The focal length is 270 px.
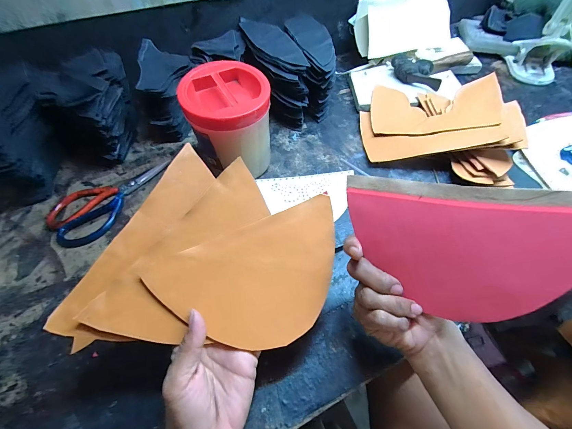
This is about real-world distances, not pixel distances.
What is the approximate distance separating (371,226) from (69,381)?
354mm

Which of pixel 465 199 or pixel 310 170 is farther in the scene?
pixel 310 170

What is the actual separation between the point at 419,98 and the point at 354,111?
0.413 ft

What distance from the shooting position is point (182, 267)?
237 mm

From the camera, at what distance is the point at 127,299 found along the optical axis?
9.06 inches

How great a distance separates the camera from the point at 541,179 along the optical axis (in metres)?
0.430

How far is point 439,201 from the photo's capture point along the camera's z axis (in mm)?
210

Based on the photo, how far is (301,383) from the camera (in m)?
0.277

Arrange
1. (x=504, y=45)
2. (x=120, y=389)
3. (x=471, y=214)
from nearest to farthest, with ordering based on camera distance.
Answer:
(x=471, y=214) → (x=120, y=389) → (x=504, y=45)

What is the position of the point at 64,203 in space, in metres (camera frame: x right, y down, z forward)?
(-0.348, -0.018, 0.419)

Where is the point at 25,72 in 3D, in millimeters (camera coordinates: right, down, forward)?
(-426, -233, 435)

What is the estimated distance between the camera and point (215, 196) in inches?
10.04

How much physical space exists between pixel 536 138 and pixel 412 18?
361 millimetres

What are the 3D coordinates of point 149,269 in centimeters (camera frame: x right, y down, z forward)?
(-12.0, 4.8, 23.4)

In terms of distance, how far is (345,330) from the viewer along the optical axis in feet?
1.008

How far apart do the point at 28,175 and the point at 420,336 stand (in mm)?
549

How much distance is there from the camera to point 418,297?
0.777ft

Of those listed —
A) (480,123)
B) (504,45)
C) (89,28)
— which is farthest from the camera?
(504,45)

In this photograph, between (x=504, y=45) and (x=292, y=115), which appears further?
(x=504, y=45)

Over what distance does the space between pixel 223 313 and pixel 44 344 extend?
0.234 m

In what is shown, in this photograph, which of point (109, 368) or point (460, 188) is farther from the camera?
point (109, 368)

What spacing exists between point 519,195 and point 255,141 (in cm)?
31.5

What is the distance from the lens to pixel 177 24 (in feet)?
1.735
